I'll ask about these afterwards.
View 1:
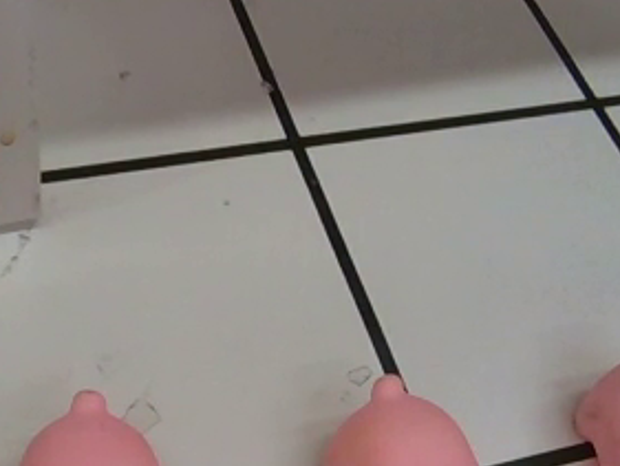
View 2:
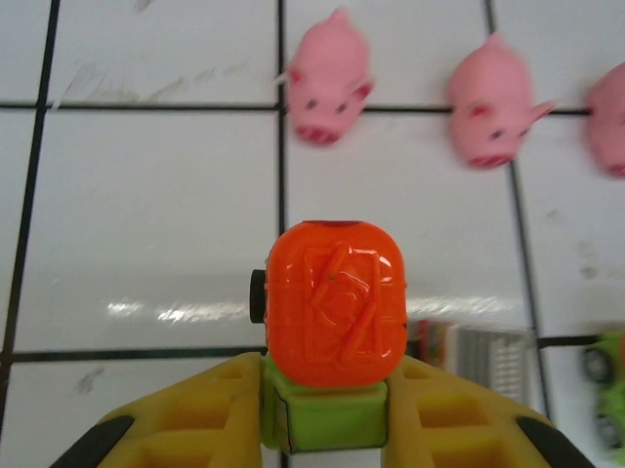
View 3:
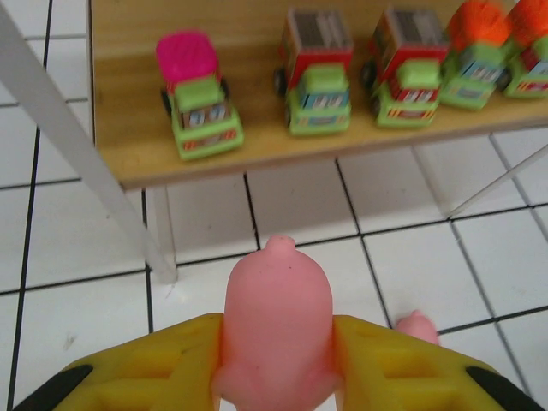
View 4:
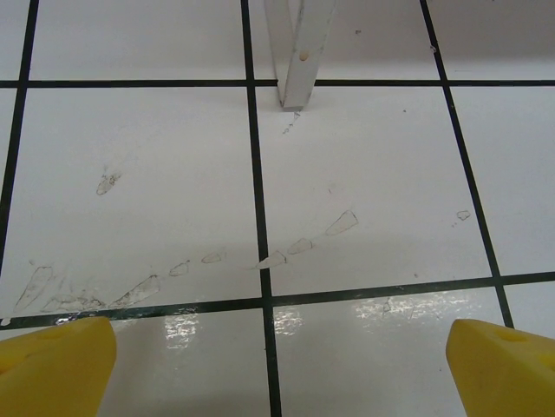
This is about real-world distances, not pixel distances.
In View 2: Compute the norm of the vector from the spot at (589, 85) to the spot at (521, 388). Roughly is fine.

I get 15 centimeters.

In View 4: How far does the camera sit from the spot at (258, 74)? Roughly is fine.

That's 16 centimeters.

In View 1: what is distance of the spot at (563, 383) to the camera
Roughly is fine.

About 23 centimeters from the camera.

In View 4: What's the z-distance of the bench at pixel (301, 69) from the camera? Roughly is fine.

13 centimeters, roughly.

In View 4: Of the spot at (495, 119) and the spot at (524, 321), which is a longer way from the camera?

The spot at (495, 119) is farther.

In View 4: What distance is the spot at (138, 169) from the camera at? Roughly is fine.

Close to 14 centimeters.

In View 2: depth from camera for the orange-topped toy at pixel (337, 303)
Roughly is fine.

Close to 6 centimeters.

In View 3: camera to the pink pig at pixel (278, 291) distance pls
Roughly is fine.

The camera is 8 centimeters from the pink pig at pixel (278, 291).

